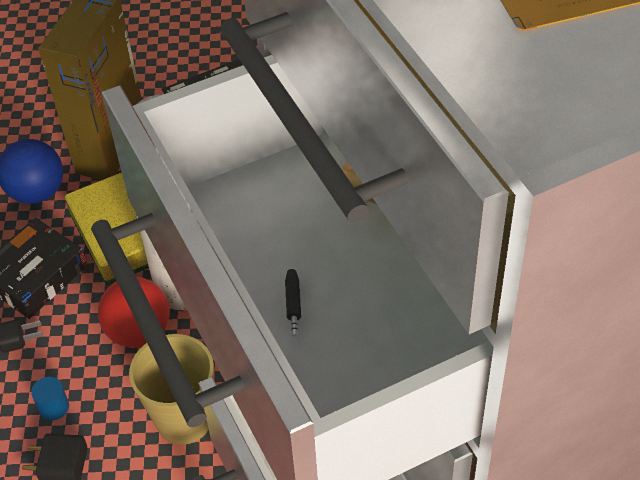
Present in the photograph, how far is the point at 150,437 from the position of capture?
3.473 feet

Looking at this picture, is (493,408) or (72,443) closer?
(493,408)

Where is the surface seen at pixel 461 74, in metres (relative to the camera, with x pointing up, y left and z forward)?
(0.071, -0.061, 0.511)

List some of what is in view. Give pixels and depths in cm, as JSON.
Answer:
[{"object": "box", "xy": [82, 75], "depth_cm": 112.6}, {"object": "plug", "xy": [293, 299], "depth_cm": 70.3}]

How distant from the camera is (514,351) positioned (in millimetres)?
557

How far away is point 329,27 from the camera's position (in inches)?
22.64

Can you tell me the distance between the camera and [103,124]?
1.20m

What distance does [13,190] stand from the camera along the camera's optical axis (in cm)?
119.4

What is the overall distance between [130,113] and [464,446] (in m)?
0.27

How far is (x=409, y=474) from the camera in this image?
762mm

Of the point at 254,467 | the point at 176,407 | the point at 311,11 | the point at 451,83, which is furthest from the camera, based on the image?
the point at 176,407

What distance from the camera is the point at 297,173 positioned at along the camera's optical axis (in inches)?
30.56

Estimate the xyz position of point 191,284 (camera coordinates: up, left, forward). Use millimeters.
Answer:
(-25, 71, 656)

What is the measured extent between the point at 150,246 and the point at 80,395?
0.15 meters

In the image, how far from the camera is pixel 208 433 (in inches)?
41.69

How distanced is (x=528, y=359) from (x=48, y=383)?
0.60 metres

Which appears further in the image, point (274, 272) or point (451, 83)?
point (274, 272)

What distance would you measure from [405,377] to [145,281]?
0.47 metres
